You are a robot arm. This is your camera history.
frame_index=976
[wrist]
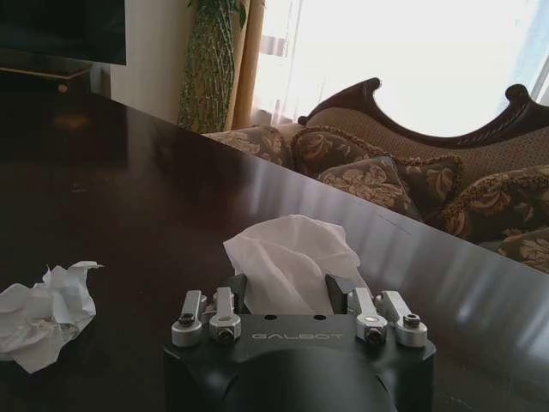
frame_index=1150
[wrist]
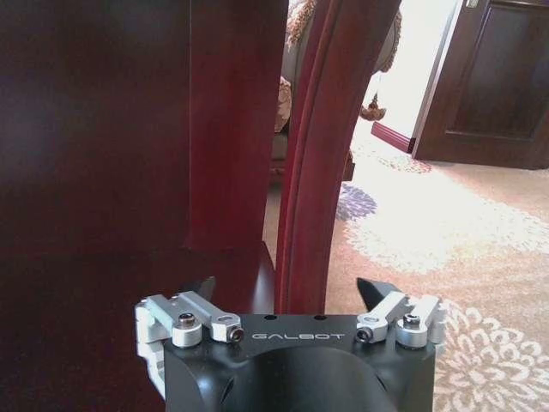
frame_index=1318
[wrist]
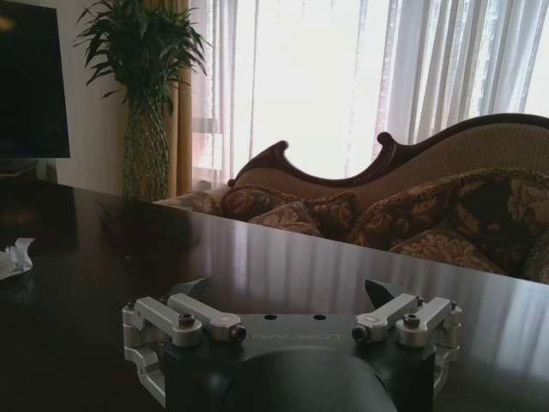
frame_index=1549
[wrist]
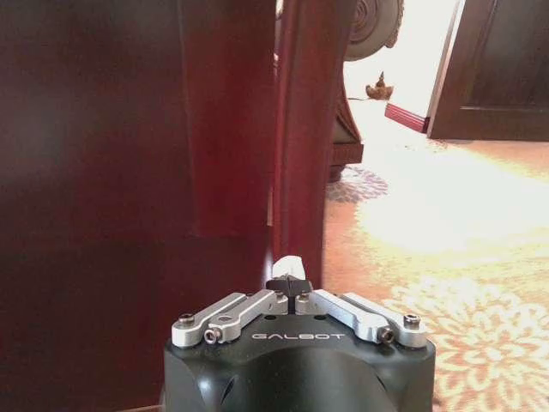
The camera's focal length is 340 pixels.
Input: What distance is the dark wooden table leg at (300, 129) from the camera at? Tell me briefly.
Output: 1.3 feet.
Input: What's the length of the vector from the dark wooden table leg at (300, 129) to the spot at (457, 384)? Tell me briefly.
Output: Approximately 1.8 feet.
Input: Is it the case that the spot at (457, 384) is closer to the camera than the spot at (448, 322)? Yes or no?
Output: Yes.
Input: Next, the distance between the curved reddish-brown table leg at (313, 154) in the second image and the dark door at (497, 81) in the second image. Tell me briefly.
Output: ~5.9 feet
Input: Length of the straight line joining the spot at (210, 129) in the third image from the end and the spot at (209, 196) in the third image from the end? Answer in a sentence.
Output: The distance is about 0.5 feet.
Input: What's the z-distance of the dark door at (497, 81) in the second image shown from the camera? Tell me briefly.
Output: Close to 5.6 feet.
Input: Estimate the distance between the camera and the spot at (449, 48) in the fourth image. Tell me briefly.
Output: Roughly 5.3 feet from the viewpoint.
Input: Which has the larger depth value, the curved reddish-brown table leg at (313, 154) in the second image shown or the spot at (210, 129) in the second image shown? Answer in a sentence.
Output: It would be the spot at (210, 129) in the second image shown.
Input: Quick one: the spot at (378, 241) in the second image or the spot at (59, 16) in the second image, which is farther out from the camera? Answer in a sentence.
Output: The spot at (378, 241) in the second image, it's more distant.
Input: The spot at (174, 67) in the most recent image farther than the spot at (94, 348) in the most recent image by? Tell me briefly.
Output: 0.3 feet more distance.
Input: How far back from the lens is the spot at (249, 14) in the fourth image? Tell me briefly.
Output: Somewhere near 2.1 feet.
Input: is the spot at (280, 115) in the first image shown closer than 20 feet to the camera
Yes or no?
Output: Yes.
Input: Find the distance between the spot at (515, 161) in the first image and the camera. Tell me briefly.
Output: 4.0 feet or so.
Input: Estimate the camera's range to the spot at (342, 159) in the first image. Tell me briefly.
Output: Maybe 4.5 feet.
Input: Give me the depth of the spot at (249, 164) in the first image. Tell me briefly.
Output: Roughly 1.5 feet.
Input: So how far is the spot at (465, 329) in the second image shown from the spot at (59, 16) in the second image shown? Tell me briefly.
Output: About 3.4 feet.
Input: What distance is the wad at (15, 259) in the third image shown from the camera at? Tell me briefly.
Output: Somewhere near 1.2 feet.
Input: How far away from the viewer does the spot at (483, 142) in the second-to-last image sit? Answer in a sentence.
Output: It's 4.5 feet away.
